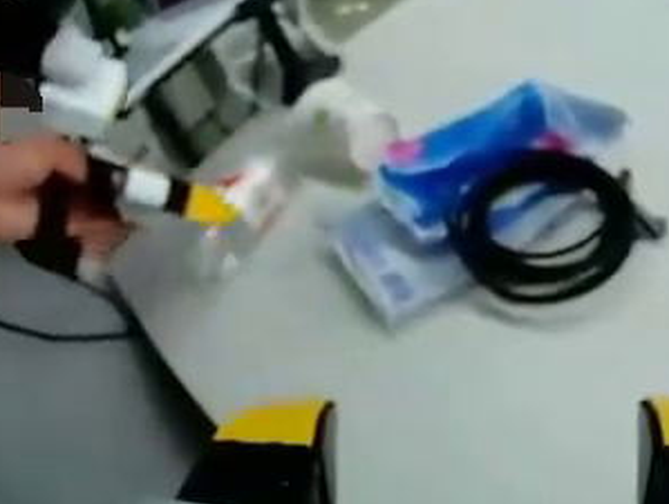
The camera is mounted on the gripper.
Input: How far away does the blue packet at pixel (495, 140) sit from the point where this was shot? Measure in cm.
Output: Looks like 28.9 cm.
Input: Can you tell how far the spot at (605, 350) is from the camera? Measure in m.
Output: About 0.202 m.
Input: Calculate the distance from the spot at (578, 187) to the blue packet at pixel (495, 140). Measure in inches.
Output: Looks like 2.5 in.
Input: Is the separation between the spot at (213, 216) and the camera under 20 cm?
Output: no
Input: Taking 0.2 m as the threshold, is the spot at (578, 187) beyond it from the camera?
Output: yes
